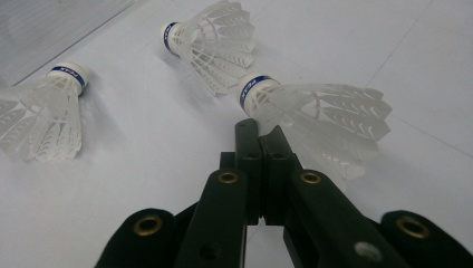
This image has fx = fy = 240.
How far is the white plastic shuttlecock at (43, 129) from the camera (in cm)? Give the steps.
True size ≈ 6.2 cm
Edge pixels: (43, 78), (43, 161)
Size in pixels = 161 - 78 = 83 px
Distance from the camera = focal length * true size / size in pixels = 240 * 6.2 / 83 = 17.9 cm
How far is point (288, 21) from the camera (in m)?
0.224
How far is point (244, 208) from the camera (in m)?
0.062
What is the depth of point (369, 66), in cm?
19.1
